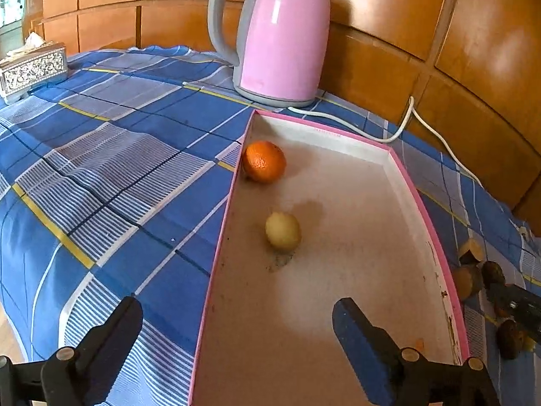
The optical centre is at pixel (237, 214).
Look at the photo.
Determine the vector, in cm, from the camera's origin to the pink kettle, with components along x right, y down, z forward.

(6.1, -27.4, 28.8)

